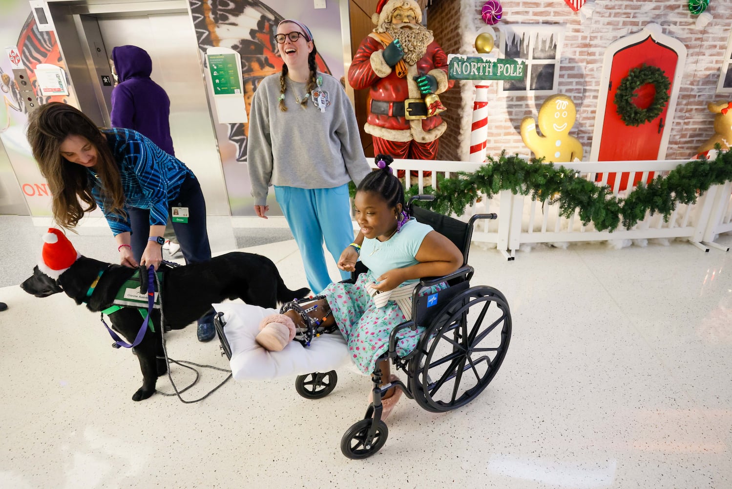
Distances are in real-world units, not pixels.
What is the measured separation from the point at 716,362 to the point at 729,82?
364 cm

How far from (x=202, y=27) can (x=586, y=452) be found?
4009mm

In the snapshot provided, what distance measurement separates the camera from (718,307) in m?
2.29

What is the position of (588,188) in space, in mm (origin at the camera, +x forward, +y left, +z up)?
(2742, -1528, 384)

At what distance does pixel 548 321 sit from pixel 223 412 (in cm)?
175

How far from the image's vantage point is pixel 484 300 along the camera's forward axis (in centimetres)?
146

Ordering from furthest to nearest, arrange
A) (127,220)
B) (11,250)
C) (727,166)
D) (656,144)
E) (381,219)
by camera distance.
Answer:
(656,144) > (11,250) > (727,166) > (127,220) > (381,219)

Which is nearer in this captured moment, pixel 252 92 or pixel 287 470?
pixel 287 470

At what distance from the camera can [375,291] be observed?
1.43m

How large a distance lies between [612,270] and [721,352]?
2.86 feet

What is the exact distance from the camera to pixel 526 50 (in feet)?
12.3

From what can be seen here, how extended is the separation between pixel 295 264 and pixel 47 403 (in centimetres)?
165

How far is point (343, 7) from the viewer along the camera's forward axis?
337 cm

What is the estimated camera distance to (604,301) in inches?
94.7

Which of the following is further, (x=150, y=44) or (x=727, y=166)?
(x=150, y=44)

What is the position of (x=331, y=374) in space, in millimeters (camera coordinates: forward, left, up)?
(1799, 154, -586)

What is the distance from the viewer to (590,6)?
3639mm

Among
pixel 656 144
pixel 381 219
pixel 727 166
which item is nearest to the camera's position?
pixel 381 219

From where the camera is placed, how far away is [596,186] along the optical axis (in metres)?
2.78

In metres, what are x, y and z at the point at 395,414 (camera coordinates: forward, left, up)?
(1.70, -0.12, -0.72)

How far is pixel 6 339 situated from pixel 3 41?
3116 mm

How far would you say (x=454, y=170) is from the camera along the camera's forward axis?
290 centimetres
